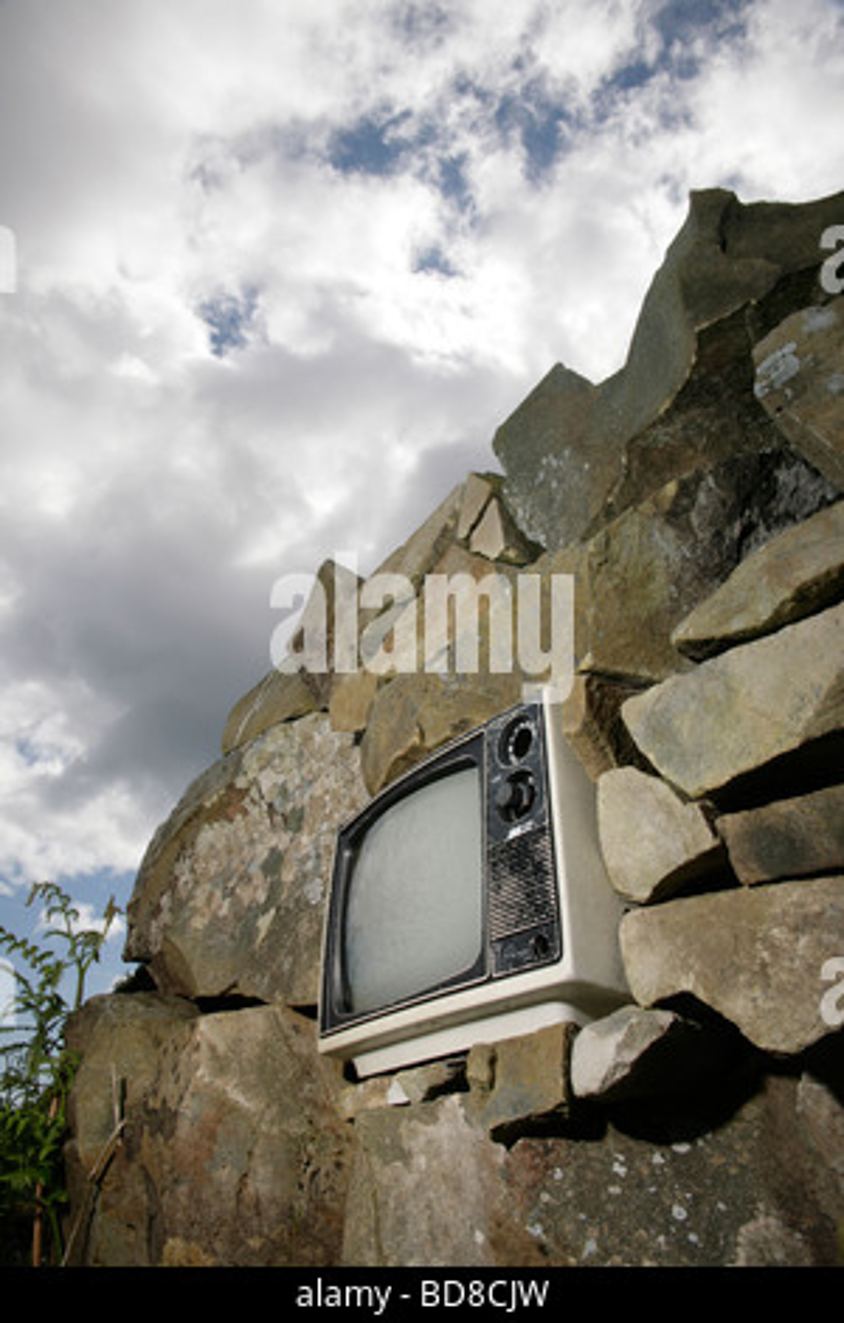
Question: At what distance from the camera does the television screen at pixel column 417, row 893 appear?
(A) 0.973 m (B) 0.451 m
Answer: (A) 0.973 m

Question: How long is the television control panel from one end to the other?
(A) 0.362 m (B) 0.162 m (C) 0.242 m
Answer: (C) 0.242 m

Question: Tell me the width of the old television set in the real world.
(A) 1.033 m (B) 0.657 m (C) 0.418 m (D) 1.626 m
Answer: (C) 0.418 m

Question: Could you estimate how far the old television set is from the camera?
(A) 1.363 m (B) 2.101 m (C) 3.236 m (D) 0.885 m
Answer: (D) 0.885 m

